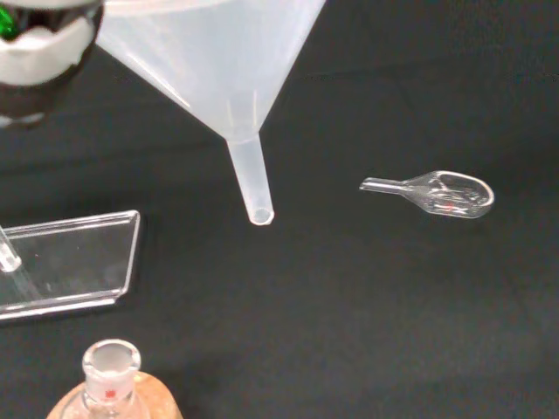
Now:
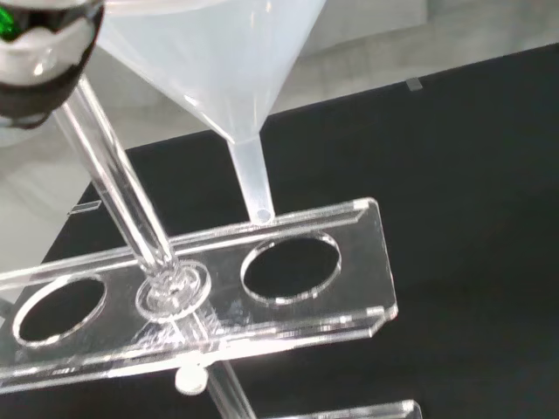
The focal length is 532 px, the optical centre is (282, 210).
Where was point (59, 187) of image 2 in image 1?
out of view
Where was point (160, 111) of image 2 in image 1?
out of view
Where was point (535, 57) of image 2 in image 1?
out of view
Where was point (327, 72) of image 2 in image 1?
out of view
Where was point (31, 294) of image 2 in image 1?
out of view
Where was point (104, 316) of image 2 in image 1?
out of view
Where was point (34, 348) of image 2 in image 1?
out of view
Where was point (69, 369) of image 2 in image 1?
out of view
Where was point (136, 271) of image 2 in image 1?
out of view
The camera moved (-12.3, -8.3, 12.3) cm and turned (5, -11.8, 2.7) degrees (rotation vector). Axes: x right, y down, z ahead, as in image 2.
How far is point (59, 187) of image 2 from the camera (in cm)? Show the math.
Same point in image 1: out of view, so can't triangulate
Depth ≈ 94.2 cm
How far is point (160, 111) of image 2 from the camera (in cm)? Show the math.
Same point in image 1: out of view, so can't triangulate
Depth ≈ 91.8 cm
